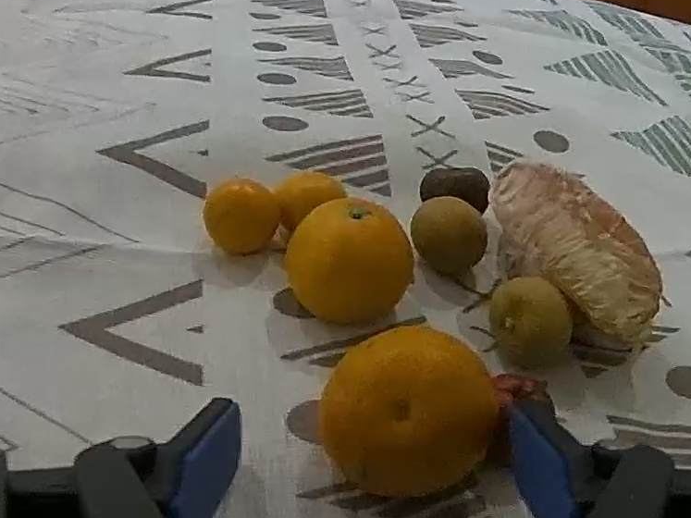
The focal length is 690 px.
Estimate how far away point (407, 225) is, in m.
0.257
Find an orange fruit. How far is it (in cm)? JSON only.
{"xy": [411, 409], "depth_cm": 15.1}
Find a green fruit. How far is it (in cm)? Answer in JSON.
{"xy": [529, 309], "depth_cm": 20.1}
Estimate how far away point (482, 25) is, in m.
0.424
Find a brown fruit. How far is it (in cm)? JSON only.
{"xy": [467, 184], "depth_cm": 25.2}
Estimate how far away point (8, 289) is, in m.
0.193
